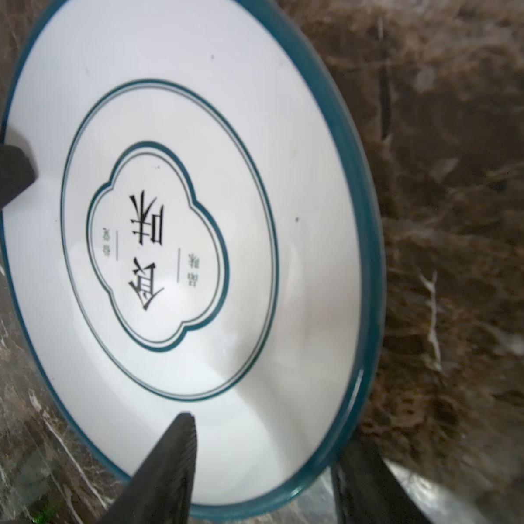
Q1. How far left or right, up or down, and forward or back must the fingertips move to reach the white plate near [191, 235]?
a: 2.5 centimetres to the right, 4.6 centimetres down, 3.9 centimetres forward b: 2.5 centimetres to the left, 4.6 centimetres up, 3.9 centimetres forward c: 2.5 centimetres to the right, 4.6 centimetres up, 3.9 centimetres forward d: 2.5 centimetres to the left, 4.6 centimetres down, 3.9 centimetres forward
A1. b

